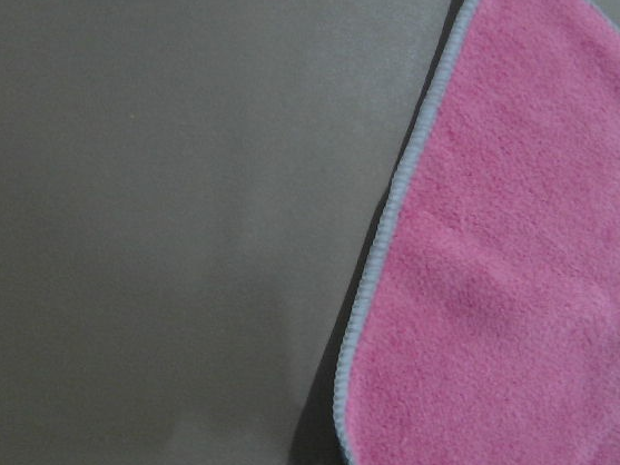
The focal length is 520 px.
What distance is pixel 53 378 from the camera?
5.59 inches

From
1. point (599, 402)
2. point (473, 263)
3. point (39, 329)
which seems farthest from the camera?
point (599, 402)

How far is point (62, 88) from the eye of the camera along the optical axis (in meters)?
0.145

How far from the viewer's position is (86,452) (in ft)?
0.475

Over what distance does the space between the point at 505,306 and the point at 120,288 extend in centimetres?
13.9

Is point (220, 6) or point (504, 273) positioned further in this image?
point (504, 273)

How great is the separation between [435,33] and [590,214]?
0.104m

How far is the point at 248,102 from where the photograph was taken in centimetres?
16.7

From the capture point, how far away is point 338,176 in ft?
0.589

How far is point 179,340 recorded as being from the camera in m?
0.156

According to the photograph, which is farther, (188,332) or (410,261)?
(410,261)

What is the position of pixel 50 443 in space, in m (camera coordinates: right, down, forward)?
(-0.070, 0.057, 0.141)

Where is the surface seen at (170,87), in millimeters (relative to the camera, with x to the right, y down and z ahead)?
(-42, -44, 157)

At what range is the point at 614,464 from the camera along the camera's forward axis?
0.739 feet

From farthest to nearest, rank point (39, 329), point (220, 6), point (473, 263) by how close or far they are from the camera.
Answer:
point (473, 263)
point (220, 6)
point (39, 329)

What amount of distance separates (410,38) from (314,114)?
0.171ft

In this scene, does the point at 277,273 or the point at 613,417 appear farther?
the point at 613,417

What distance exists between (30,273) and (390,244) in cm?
11.2

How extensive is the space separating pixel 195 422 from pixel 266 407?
0.074 feet

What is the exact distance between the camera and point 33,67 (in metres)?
0.142

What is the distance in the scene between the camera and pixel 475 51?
202mm

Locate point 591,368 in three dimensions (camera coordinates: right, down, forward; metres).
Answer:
(0.119, 0.058, 0.218)

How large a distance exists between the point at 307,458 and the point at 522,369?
3.60 inches
